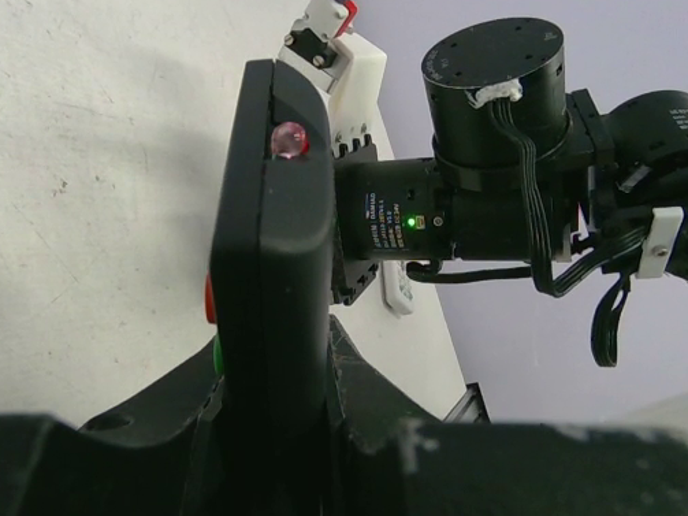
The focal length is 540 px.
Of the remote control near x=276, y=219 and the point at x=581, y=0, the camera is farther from the point at x=581, y=0.
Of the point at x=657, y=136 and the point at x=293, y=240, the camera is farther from the point at x=657, y=136.
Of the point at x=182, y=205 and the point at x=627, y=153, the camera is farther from the point at x=182, y=205.
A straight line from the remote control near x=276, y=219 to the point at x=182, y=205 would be 30cm long.
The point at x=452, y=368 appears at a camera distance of 78cm.
